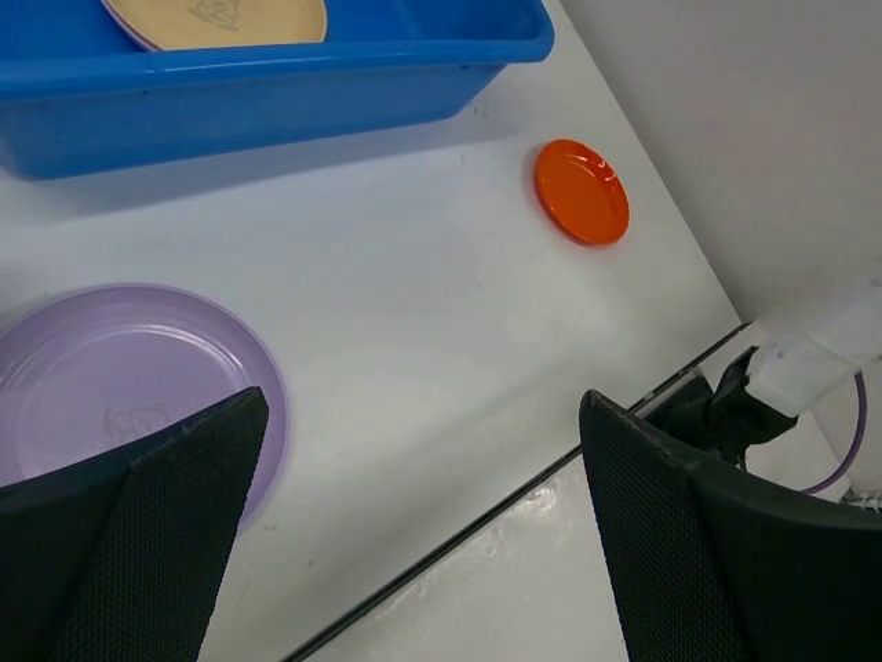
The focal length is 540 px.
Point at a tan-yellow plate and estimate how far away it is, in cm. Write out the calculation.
Position in the image: (170, 24)
Edge pixels: (127, 24), (325, 24)
Size in pixels = 325 - 127 = 198 px
Physical size ~ 17.7 cm
Depth = focal length * physical size / size in pixels = 540 * 17.7 / 198 = 48.3 cm
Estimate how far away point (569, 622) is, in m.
0.49
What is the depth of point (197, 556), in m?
0.11
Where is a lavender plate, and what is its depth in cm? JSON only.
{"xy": [108, 364], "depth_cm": 37.6}
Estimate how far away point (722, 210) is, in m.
0.78
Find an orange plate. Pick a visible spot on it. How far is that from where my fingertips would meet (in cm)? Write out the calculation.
Where the fingertips would meet: at (418, 396), depth ~ 14.9 cm
Orange plate: at (580, 192), depth ~ 69.2 cm
Forward = object depth - fingertip depth = 69.2 - 14.9 = 54.3 cm
Right of the fingertips ~ 18.5 cm
Down from the fingertips ~ -20.1 cm
Straight-line distance = sqrt(forward**2 + right**2 + down**2) = sqrt(54.3**2 + 18.5**2 + (-20.1)**2) = 60.8 cm
